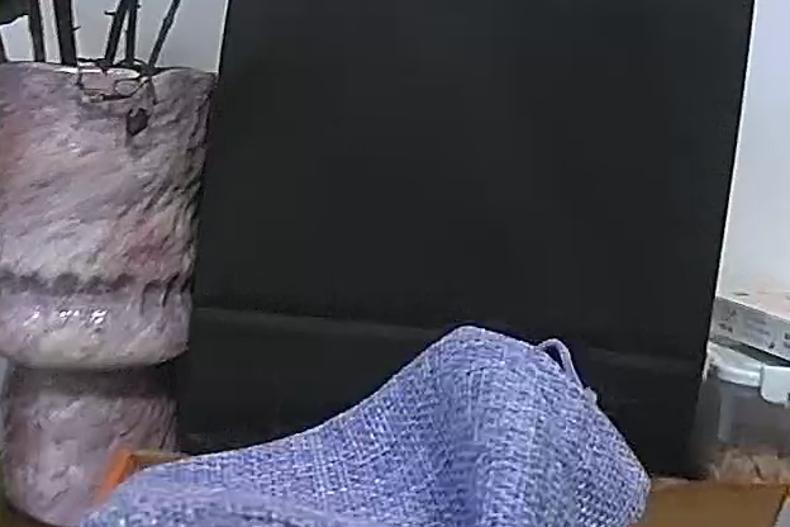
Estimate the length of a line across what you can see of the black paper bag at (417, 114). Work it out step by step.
Actual size ≈ 25.3 cm
Edge pixels: (211, 91), (736, 152)
Apparent size = √((736 − 211)² + (152 − 91)²) = 529 px
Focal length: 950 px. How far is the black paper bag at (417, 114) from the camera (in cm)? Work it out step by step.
Depth = focal length × actual size / apparent size = 950 × 25.3 / 529 = 45.4 cm
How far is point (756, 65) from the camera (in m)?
0.554
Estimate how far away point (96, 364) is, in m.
0.433
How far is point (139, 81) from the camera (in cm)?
40.8
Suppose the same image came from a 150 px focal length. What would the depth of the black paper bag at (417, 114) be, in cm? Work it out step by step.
Depth = focal length × actual size / apparent size = 150 × 25.3 / 529 = 7.2 cm
